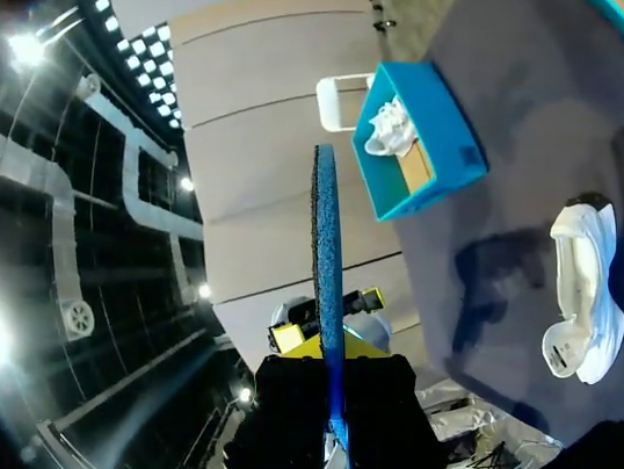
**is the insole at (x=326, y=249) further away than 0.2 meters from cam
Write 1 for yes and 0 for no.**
0

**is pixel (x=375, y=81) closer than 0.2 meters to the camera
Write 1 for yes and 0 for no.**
0

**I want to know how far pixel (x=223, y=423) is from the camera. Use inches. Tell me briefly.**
Pixel (x=223, y=423) sits 180.6 inches from the camera.

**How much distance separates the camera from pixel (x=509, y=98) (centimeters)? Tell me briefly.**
Pixel (x=509, y=98) is at a depth of 26.6 centimeters.

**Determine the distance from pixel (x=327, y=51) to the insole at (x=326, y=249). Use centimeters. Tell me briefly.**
distance from pixel (x=327, y=51) to the insole at (x=326, y=249) is roughly 220.8 centimeters

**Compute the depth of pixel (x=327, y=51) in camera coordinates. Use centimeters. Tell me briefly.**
Pixel (x=327, y=51) appears at a camera distance of 164.9 centimeters.

